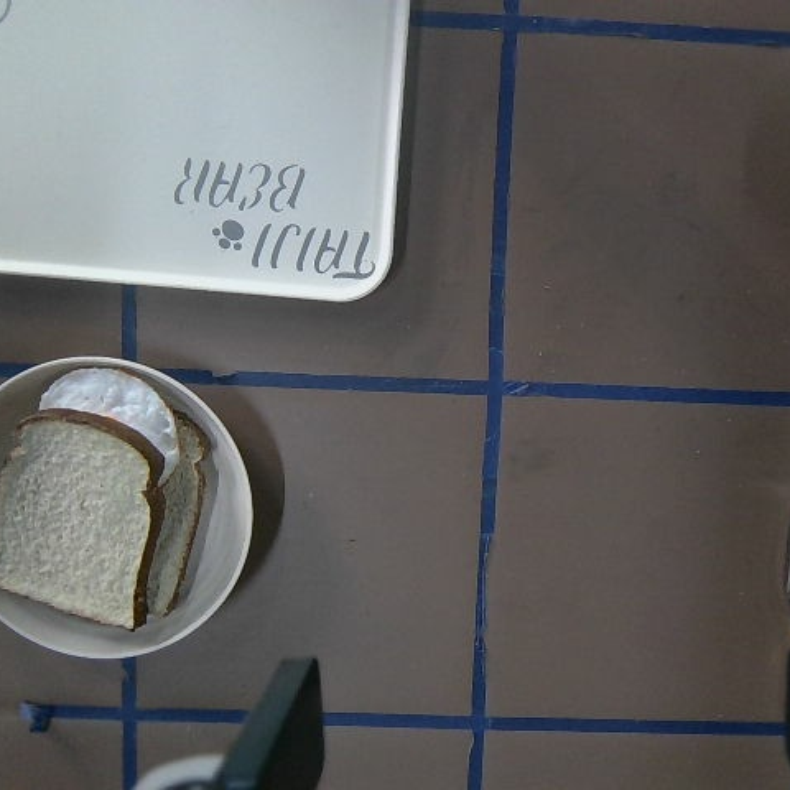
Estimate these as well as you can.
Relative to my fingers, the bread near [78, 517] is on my left.
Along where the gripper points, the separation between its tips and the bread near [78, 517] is 31.6 cm.
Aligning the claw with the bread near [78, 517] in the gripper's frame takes 27.4 cm left and 4.8 cm down.
